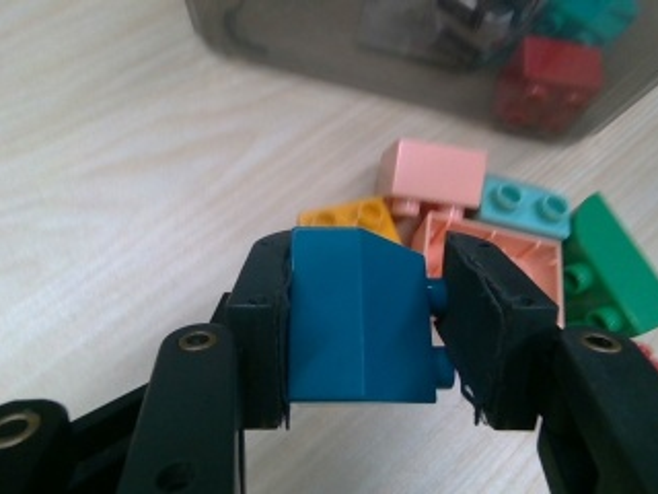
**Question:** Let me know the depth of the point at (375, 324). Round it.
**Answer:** 9 cm.

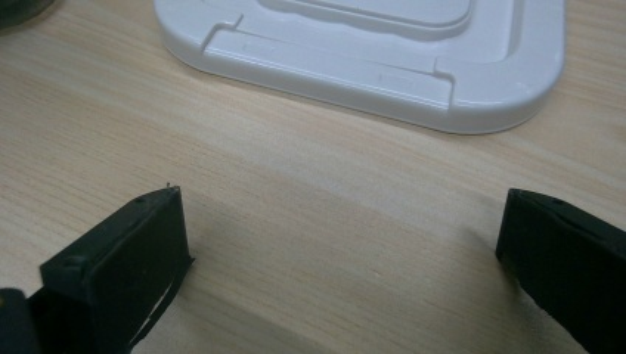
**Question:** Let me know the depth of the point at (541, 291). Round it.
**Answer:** 7 cm.

